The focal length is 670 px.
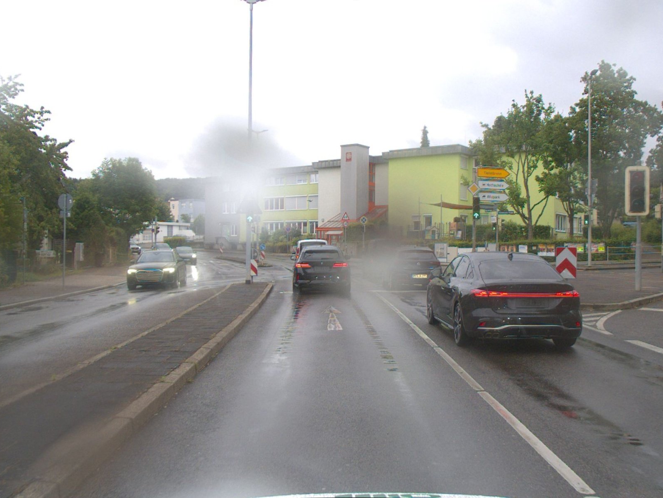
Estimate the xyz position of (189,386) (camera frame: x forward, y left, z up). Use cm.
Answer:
(710, 149, -138)

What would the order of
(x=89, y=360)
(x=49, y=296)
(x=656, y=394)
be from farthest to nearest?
(x=49, y=296) > (x=89, y=360) > (x=656, y=394)

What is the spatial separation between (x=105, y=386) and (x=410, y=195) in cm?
6854

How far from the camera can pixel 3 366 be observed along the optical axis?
330 inches

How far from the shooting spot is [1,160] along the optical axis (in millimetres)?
24824

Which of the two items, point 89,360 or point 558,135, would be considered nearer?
point 89,360

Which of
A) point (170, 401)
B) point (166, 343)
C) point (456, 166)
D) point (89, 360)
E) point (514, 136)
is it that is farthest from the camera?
point (456, 166)

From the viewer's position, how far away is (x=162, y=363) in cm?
777

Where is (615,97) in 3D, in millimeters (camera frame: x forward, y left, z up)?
(50414, -21714, 10996)

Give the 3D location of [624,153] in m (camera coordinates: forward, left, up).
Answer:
(52.05, -23.12, 7.15)

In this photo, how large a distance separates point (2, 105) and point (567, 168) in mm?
43443

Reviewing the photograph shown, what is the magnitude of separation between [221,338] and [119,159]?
49.8 meters

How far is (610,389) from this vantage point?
721cm

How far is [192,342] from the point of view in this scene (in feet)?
31.0

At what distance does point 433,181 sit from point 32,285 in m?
52.1

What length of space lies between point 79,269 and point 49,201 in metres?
5.13

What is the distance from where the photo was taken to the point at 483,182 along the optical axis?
25729 mm

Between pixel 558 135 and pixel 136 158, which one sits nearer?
pixel 558 135

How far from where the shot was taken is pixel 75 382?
22.3ft

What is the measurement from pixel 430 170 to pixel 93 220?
3859cm

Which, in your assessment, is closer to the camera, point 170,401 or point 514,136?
point 170,401

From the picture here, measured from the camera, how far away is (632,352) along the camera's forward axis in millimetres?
9595

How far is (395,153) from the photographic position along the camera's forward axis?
74.3 meters
